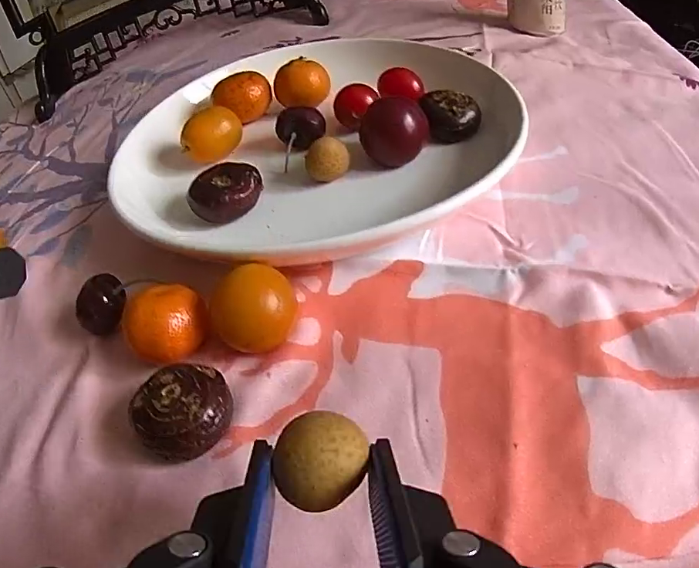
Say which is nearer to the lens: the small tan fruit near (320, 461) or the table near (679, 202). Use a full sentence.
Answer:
In the depth comparison of the small tan fruit near (320, 461) and the table near (679, 202), the closer one is the small tan fruit.
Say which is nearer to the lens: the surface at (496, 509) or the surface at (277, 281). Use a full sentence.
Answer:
In the depth comparison of the surface at (496, 509) and the surface at (277, 281), the closer one is the surface at (496, 509).
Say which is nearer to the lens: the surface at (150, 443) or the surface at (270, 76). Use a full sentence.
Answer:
In the depth comparison of the surface at (150, 443) and the surface at (270, 76), the closer one is the surface at (150, 443).
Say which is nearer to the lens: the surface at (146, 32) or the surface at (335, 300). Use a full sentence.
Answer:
In the depth comparison of the surface at (146, 32) and the surface at (335, 300), the closer one is the surface at (335, 300).
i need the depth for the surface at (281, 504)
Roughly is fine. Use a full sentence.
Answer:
The scene depth at the surface at (281, 504) is 15 centimetres.
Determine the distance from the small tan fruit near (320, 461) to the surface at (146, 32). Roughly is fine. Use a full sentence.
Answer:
A straight line from the small tan fruit near (320, 461) to the surface at (146, 32) would be 64 centimetres long.
